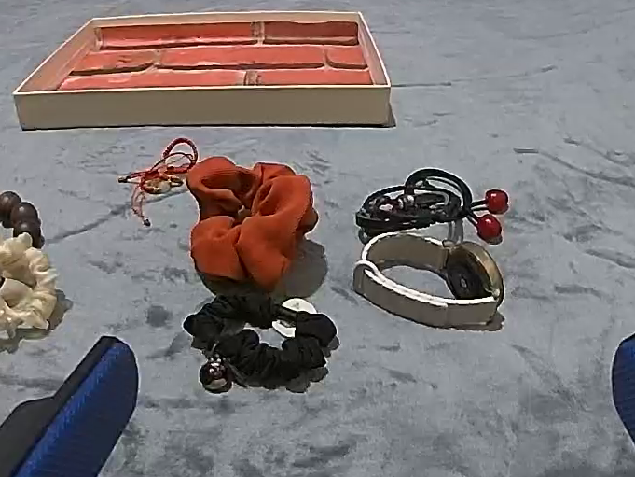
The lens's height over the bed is 9 inches.
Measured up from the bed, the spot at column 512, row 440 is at 0 inches.
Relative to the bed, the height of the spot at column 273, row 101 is 1 inch.
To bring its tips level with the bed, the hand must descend 5 inches.
